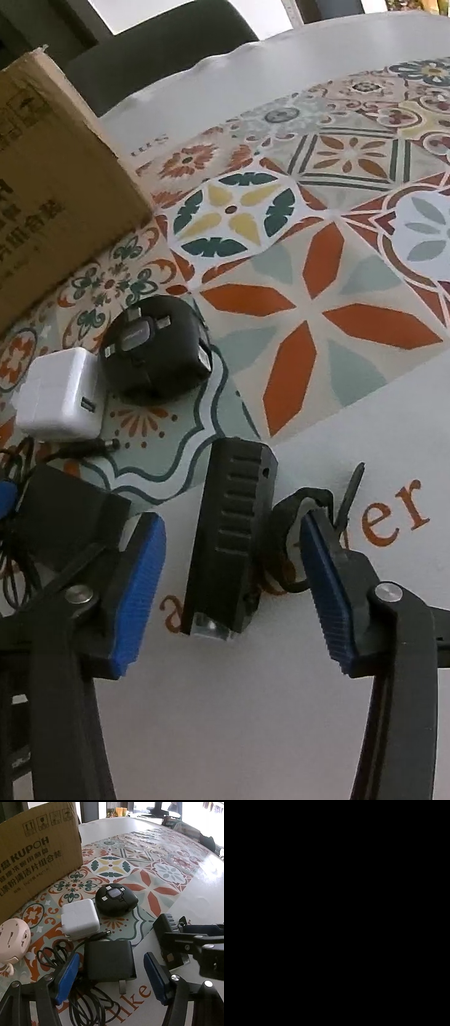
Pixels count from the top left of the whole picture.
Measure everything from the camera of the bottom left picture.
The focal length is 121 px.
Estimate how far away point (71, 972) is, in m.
0.090
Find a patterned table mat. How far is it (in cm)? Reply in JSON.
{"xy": [162, 871], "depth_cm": 23.4}
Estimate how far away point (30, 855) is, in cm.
12.9
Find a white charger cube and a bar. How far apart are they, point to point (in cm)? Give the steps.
White charger cube: pixel (80, 921), depth ~ 13.4 cm
Bar: pixel (163, 923), depth ~ 13.9 cm
Offset in the image plane ~ 10.0 cm
Depth offset = 13.9 - 13.4 = 0.5 cm
Distance = sqrt(offset in the image plane**2 + depth offset**2) = sqrt(10.0**2 + 0.5**2) = 10.0 cm
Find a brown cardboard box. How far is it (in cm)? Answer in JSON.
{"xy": [20, 862], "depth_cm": 12.3}
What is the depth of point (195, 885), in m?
0.221
